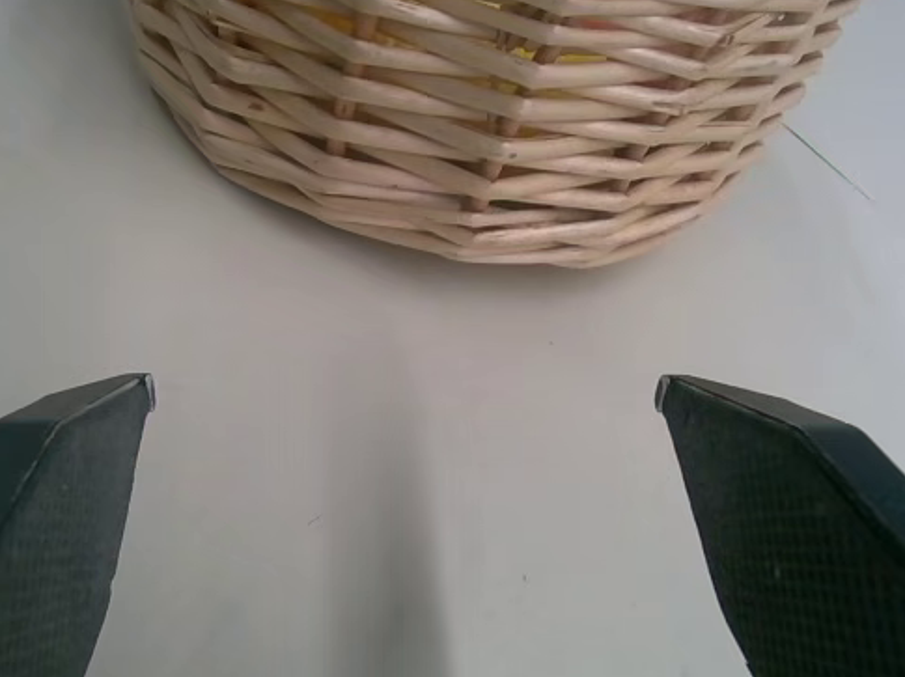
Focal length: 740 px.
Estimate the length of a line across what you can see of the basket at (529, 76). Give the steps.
Real span ≈ 17.1 cm
Edges: (150, 76), (807, 76)
Apparent span = 807 − 150 = 657 px
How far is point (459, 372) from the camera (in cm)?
17.7
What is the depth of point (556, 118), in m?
0.155
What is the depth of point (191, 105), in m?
0.188
